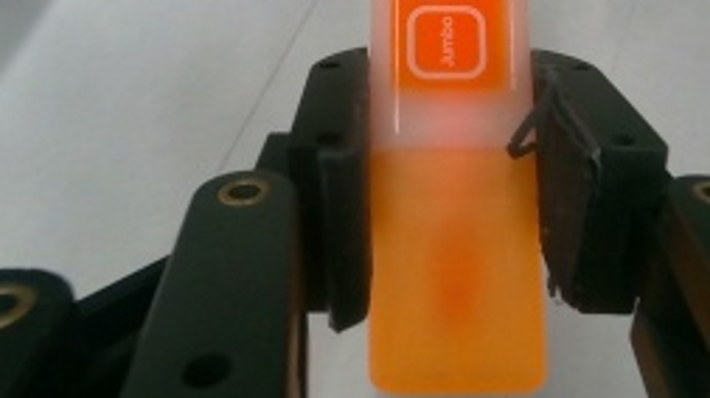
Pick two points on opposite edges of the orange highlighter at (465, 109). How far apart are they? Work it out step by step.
Real size ≈ 2.1 cm
Edges: (371, 109), (526, 109)
Apparent size = 526 - 371 = 155 px
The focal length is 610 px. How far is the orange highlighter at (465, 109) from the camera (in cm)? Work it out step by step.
Depth = focal length × real size / apparent size = 610 × 2.1 / 155 = 8.3 cm
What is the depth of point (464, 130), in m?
0.083
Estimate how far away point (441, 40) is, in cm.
8.5
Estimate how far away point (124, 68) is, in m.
0.181
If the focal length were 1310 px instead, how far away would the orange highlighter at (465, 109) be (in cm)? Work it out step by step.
Depth = focal length × real size / apparent size = 1310 × 2.1 / 155 = 17.7 cm
